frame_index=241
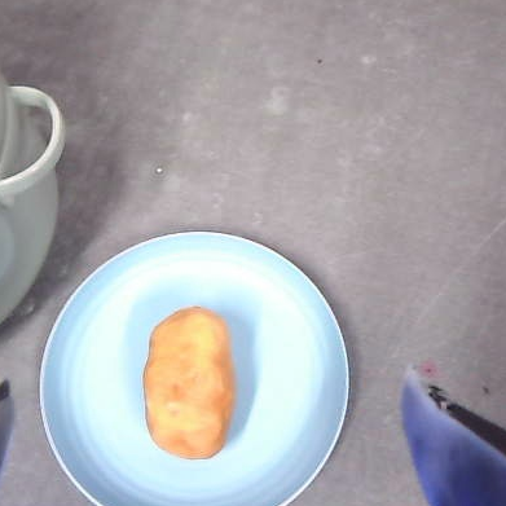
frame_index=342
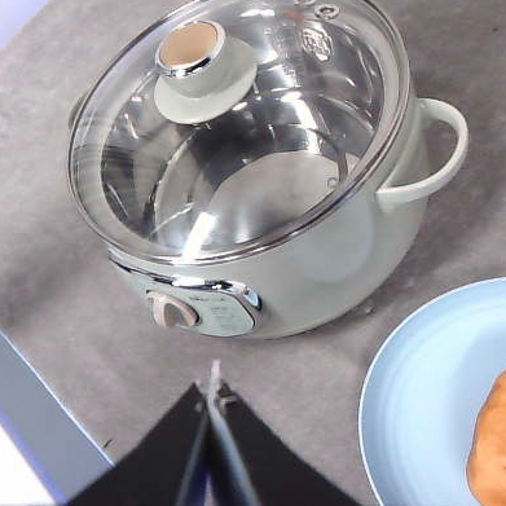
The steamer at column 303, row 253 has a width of 23.1 cm.
